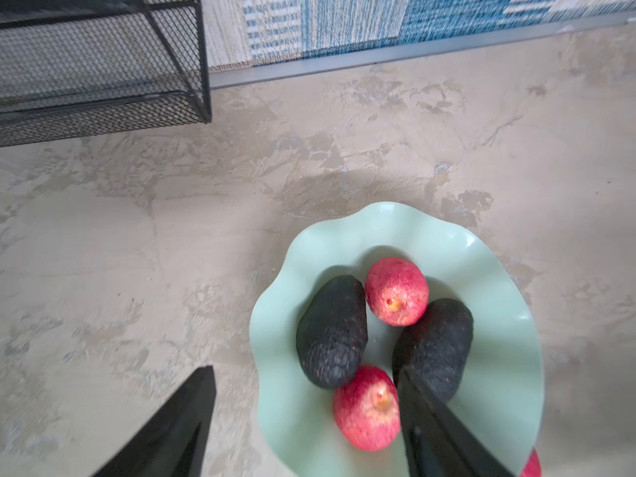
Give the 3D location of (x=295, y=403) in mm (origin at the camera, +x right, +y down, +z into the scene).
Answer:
(-19, 125, 221)

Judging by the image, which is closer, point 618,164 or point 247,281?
point 247,281

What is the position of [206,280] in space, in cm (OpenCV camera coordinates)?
(-11.7, 4.1, 27.5)

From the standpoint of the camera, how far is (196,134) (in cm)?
30.4

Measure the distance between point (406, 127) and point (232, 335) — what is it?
291mm

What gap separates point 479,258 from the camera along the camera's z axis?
0.238 metres

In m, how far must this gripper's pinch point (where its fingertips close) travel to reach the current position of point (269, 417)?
0.136

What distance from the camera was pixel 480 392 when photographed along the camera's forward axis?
242 mm

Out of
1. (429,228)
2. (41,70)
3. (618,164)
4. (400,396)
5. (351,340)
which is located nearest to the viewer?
(400,396)

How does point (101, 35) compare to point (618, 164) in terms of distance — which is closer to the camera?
point (101, 35)

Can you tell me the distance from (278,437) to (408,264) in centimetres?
16.3

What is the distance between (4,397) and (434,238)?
1.416 ft

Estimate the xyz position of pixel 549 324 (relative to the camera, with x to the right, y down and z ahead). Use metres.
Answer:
(0.233, 0.080, 0.284)

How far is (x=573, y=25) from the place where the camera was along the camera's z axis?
1.176ft

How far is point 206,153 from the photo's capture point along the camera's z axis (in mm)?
301

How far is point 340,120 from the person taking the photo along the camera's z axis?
31.6 centimetres

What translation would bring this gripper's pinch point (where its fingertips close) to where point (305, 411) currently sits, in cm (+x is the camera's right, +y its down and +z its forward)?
(-0.5, 8.4, 12.8)

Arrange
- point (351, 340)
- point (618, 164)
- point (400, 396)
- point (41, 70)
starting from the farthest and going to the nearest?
point (618, 164)
point (41, 70)
point (351, 340)
point (400, 396)

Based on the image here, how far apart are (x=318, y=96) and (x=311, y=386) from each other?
0.295 m

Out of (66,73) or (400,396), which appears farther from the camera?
(66,73)

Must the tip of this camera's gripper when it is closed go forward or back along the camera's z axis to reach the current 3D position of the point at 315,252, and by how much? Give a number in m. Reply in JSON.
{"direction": "forward", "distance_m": 0.141}

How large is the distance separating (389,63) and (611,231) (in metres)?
0.303

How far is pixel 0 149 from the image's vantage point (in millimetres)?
290

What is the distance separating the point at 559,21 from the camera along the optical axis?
0.365 metres

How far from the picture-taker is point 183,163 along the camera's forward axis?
0.975ft

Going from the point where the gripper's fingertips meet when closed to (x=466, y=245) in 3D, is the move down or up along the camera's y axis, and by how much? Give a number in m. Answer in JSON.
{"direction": "up", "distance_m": 0.043}

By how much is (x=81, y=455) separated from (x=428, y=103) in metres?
0.498
